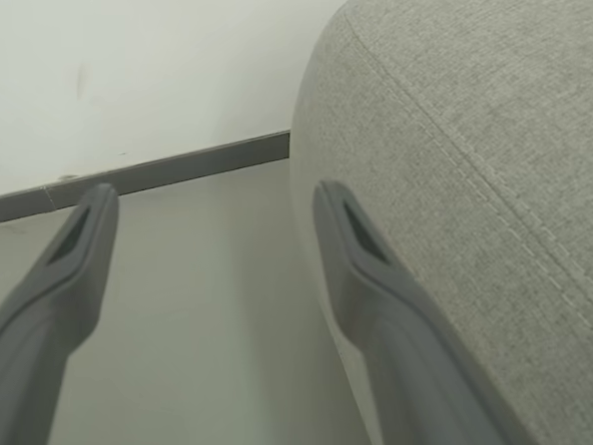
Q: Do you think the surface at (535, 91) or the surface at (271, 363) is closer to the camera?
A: the surface at (535, 91)
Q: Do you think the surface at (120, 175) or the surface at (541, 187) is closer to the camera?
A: the surface at (541, 187)
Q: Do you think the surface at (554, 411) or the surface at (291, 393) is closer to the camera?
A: the surface at (554, 411)
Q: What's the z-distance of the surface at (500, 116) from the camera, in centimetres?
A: 20.8 centimeters
